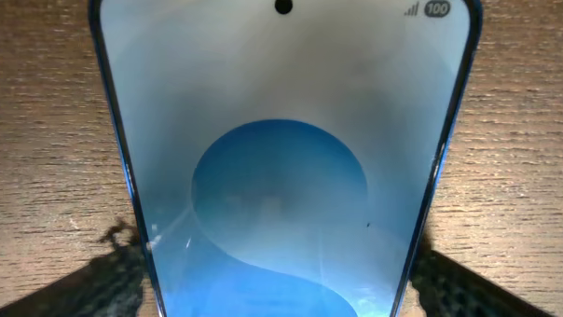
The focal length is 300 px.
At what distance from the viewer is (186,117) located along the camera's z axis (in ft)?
0.230

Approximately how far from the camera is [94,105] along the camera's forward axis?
76 millimetres

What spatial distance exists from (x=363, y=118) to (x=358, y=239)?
0.035 meters

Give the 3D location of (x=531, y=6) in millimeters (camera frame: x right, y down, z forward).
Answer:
(54, -33, 64)

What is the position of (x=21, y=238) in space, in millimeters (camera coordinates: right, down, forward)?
(-82, 25, 96)

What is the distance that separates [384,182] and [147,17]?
6.6cm

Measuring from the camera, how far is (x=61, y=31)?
68 millimetres

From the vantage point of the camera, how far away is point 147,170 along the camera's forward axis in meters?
0.076

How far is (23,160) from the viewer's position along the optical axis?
84mm

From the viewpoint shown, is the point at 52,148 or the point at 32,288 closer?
the point at 52,148

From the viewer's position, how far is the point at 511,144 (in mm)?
78

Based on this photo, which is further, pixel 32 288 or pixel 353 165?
pixel 32 288

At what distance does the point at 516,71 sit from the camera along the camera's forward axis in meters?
0.070

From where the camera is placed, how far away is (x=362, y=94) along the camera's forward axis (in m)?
0.068

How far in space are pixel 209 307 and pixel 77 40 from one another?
0.081 meters

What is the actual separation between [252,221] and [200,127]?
29 mm

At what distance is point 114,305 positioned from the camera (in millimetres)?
82

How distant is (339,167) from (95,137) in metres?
0.064

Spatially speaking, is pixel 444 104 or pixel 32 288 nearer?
pixel 444 104

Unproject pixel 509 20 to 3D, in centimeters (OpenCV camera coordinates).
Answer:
(5.0, -3.1, 6.5)

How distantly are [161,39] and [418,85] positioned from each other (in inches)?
2.23
